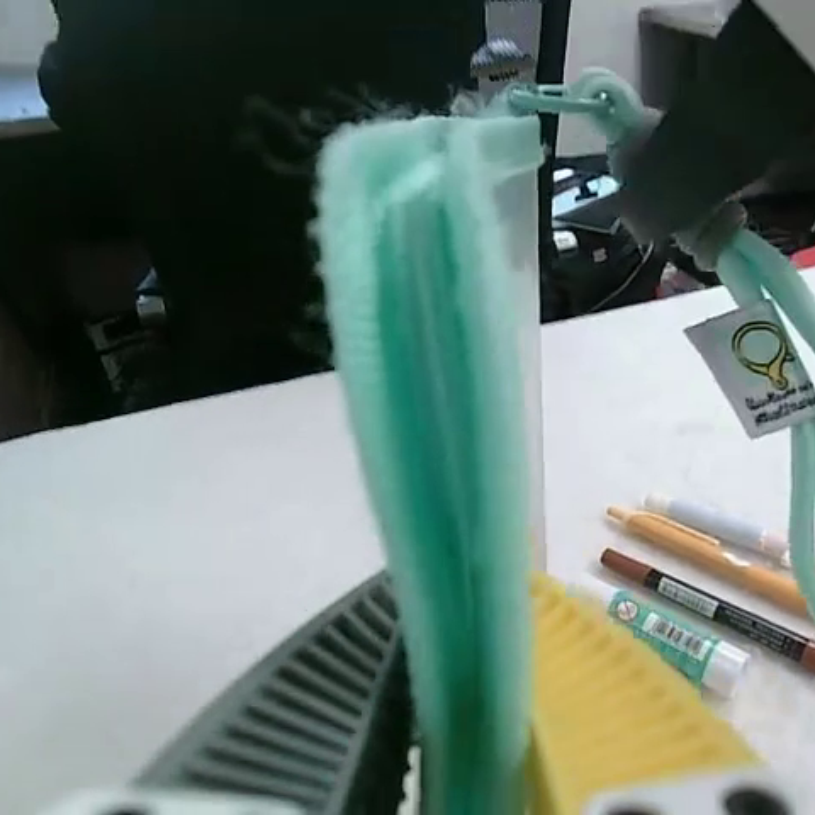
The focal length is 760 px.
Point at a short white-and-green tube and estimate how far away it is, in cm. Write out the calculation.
Pixel: (676, 634)
Edge pixels: (603, 601), (737, 677)
Apparent span = sqrt((737 - 603)^2 + (677 - 601)^2) = 154 px
Real span: about 6.4 cm
Depth = focal length * real span / apparent span = 760 * 6.4 / 154 = 31.6 cm
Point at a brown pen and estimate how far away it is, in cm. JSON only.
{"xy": [753, 630], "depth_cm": 33.2}
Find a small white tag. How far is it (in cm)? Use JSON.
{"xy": [756, 367], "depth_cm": 16.0}
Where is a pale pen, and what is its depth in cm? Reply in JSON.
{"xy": [719, 518], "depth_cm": 38.9}
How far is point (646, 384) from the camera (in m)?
0.506
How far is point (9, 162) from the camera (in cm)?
120.9
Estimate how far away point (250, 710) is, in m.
0.091
